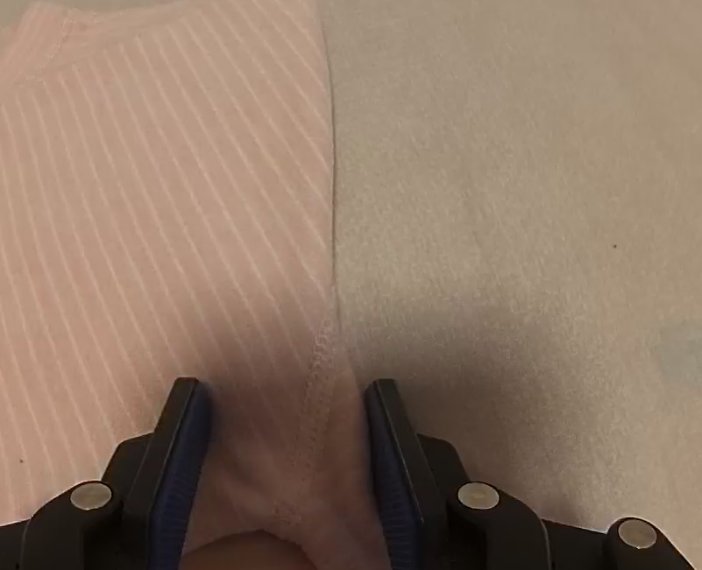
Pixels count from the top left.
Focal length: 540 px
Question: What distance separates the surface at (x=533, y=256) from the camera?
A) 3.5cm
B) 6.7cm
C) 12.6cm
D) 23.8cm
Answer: C

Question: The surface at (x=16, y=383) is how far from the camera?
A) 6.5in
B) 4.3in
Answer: B

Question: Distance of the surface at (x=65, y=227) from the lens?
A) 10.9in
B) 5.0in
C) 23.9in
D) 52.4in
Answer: B

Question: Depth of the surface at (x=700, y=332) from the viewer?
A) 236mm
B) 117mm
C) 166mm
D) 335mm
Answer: B

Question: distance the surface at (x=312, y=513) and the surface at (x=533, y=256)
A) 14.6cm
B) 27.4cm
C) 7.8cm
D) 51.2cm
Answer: C

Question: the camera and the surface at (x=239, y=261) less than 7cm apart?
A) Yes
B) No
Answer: B

